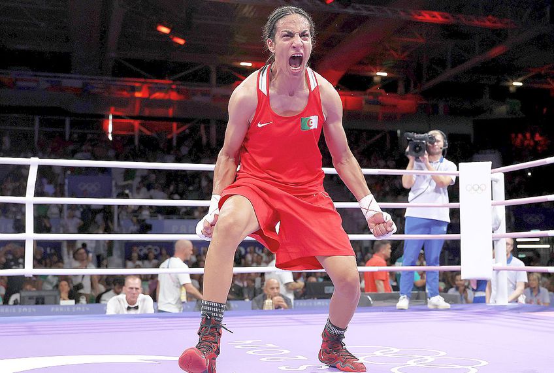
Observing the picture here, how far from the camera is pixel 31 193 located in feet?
9.84

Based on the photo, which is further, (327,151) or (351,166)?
(327,151)

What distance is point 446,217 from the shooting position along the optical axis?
3.76 metres

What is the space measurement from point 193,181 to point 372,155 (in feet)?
13.1

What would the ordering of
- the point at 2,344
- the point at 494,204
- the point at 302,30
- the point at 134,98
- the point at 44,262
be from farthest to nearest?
the point at 134,98 → the point at 44,262 → the point at 494,204 → the point at 2,344 → the point at 302,30

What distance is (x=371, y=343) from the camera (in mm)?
2285

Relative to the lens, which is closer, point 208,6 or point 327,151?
point 208,6

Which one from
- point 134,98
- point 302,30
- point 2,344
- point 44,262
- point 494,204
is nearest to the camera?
point 302,30

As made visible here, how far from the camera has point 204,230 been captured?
181cm

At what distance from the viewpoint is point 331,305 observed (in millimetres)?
1907

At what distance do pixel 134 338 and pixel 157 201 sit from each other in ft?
3.05

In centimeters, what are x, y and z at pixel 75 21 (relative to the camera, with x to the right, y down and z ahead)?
(-297, -243, 898)

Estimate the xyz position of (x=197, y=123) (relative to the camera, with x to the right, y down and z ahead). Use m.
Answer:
(-1.70, -1.36, 13.11)

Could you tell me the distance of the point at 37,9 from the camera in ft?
31.2

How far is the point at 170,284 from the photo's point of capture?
480 cm

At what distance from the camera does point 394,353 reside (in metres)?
2.04

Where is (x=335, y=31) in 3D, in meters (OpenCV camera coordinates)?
(0.95, -2.53, 9.96)

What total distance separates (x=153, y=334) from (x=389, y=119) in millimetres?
10558

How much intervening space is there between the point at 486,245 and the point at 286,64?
226 centimetres

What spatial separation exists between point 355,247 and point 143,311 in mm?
7165

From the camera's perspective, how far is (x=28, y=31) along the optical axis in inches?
412

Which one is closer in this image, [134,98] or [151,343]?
[151,343]

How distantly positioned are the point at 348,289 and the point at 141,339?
0.99m
